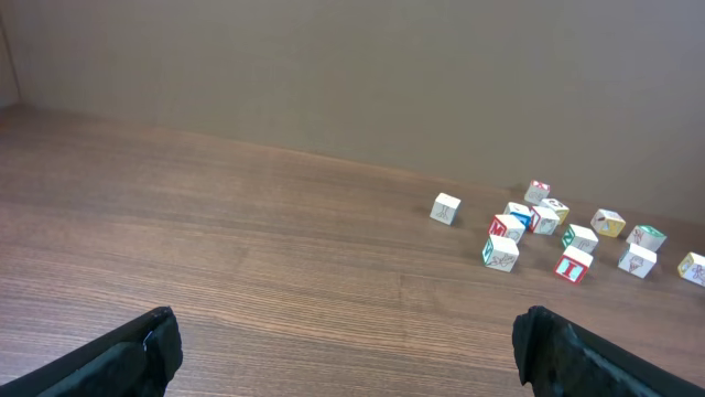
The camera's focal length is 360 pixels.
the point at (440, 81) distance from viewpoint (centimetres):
56.3
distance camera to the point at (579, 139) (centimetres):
60.2
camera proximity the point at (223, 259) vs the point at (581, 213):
point at (223, 259)
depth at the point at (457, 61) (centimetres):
54.8
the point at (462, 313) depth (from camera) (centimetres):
35.2
